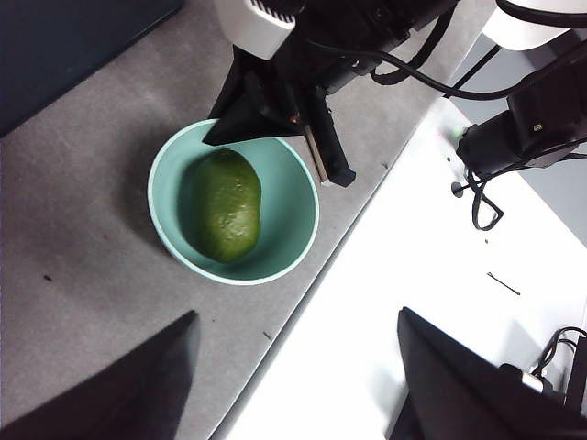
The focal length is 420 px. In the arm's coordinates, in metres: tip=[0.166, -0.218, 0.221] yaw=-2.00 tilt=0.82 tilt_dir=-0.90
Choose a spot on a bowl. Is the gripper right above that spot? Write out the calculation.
Bowl: pixel (290, 214)
Going straight down, the gripper lands at: (176, 353)
Offset right in the picture ≈ 0.070 m
Offset up in the picture ≈ 0.102 m
Picture right, in the arm's axes = (cos(yaw), sin(yaw)) = (cos(-2.00), sin(-2.00)) = (-0.416, -0.909)
Picture up, in the arm's axes = (-sin(yaw), cos(yaw)) = (0.909, -0.416)
Move = offset right × picture right + offset up × picture up = 0.070 × (-0.416, -0.909) + 0.102 × (0.909, -0.416) = (0.064, -0.106) m
Target = tip + move = (0.166, -0.218) + (0.064, -0.106) = (0.230, -0.324) m
Length of the move = √(0.064² + (-0.106)²) = 0.124 m
Lined up (within 0.02 m)? 0.124 ≥ 0.02, so no
